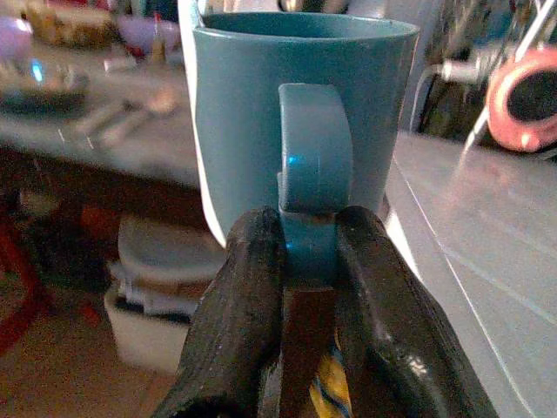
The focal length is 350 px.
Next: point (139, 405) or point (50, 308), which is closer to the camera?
point (139, 405)
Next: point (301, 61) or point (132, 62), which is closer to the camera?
point (301, 61)
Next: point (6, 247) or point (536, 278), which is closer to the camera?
point (536, 278)
